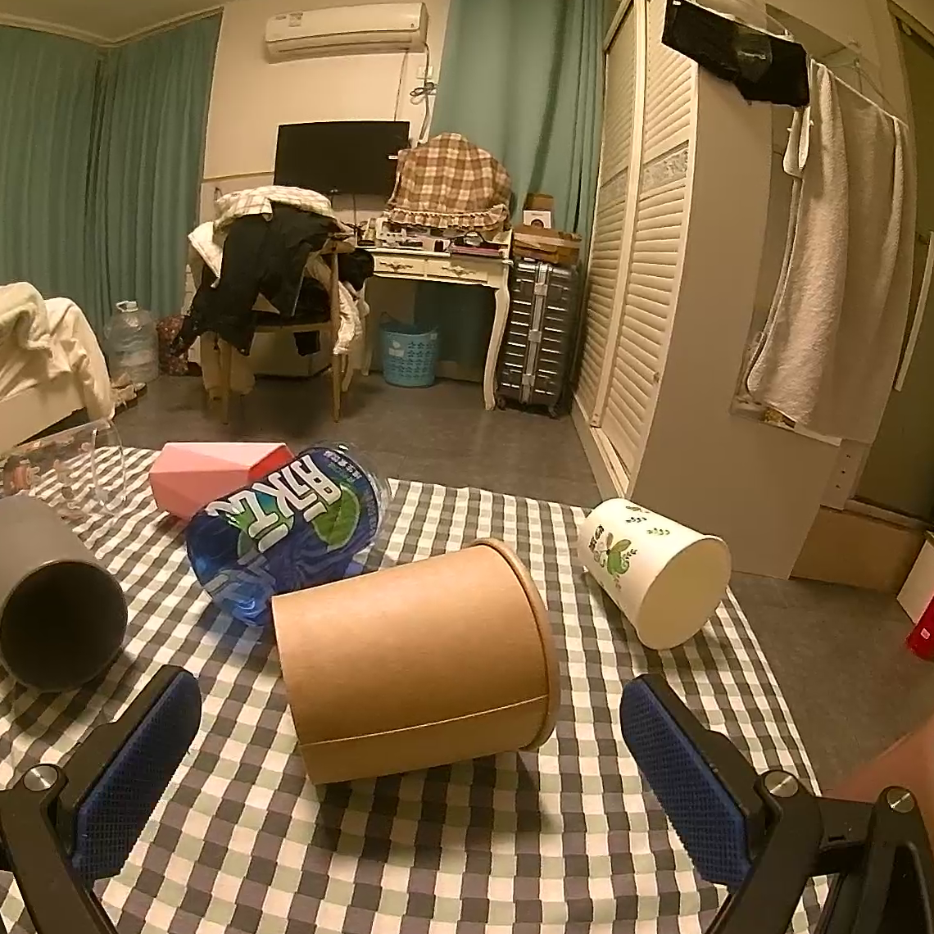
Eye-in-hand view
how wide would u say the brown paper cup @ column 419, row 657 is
About 8.6 centimetres
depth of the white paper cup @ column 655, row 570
About 23.1 centimetres
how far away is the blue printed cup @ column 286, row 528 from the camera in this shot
About 22.5 centimetres
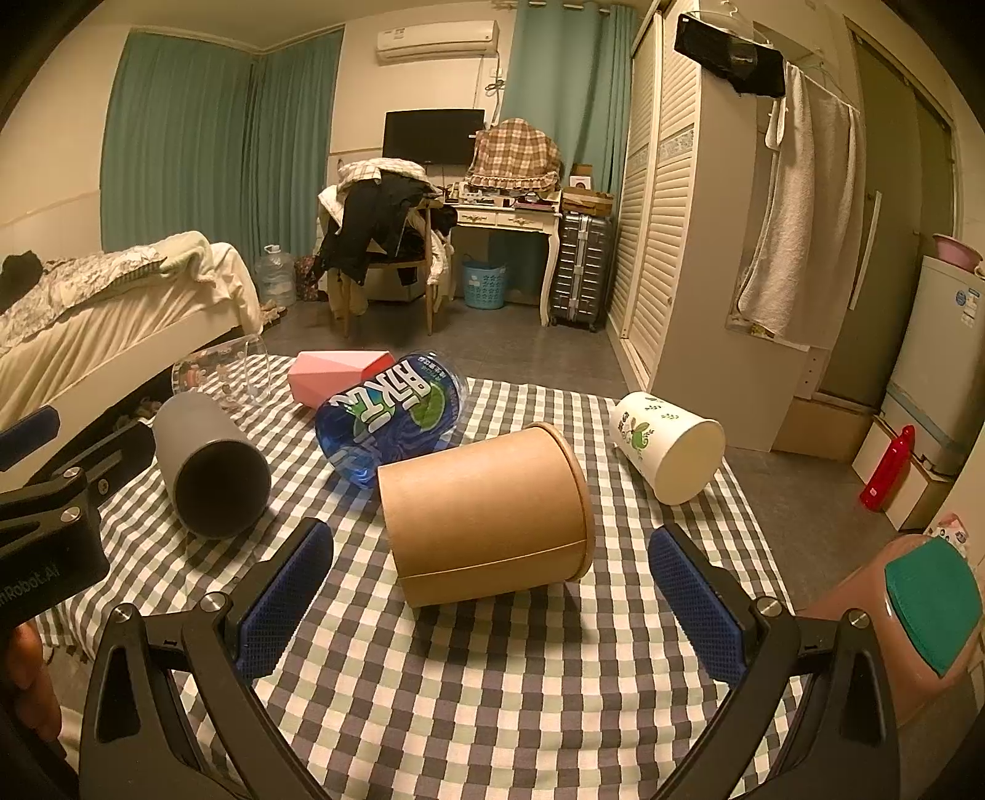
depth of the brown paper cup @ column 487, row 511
About 15.2 centimetres
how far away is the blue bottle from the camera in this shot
About 22.7 centimetres
